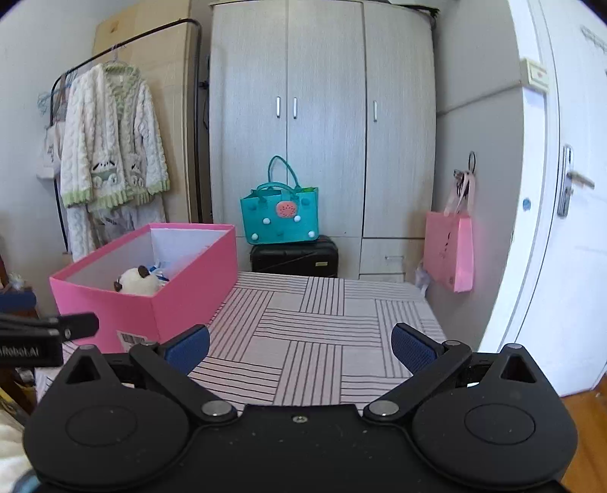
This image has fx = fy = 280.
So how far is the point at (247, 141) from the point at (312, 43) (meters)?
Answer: Straight line: 0.535 meters.
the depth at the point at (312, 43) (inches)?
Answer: It's 37.2 inches away.
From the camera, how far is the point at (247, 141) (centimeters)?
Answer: It's roughly 111.1 centimeters from the lens.
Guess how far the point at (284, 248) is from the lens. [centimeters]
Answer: Close to 108.0 centimeters.
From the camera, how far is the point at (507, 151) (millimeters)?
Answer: Close to 604 millimeters.
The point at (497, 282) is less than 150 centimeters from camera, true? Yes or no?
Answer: Yes
